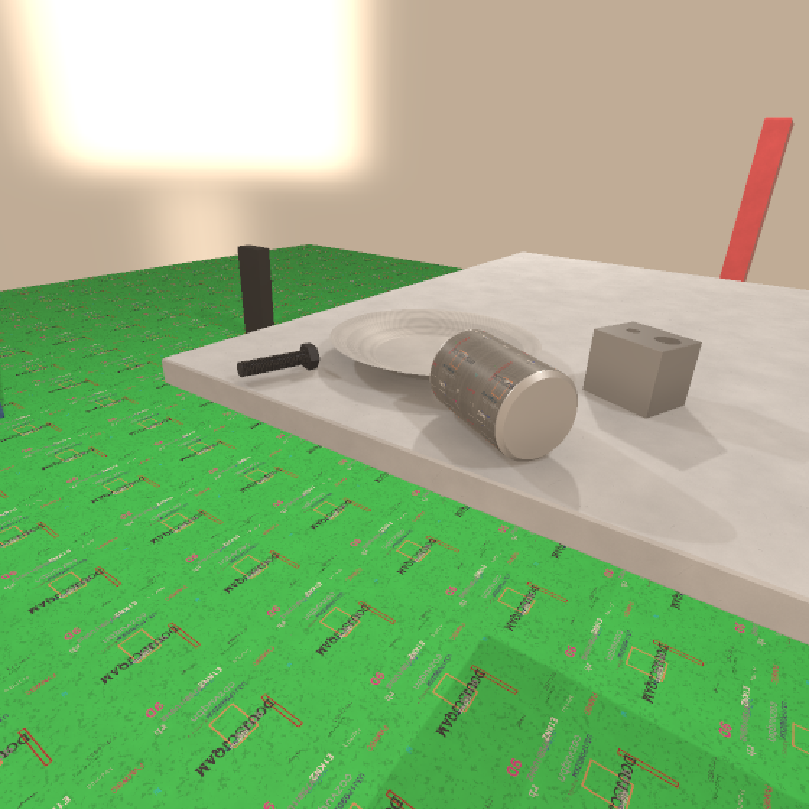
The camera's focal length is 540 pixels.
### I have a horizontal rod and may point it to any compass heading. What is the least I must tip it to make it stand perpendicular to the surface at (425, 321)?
about 65 deg

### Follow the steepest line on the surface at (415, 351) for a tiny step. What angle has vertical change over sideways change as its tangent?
about 0 deg

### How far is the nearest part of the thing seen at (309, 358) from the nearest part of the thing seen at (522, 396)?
about 14.3 cm

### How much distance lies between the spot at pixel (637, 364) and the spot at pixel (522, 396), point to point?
about 16.9 cm

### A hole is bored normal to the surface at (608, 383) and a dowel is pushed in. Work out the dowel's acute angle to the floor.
about 0 deg

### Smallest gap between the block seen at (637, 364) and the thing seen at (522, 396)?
about 9.8 cm

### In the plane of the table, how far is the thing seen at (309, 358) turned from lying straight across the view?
about 36 deg

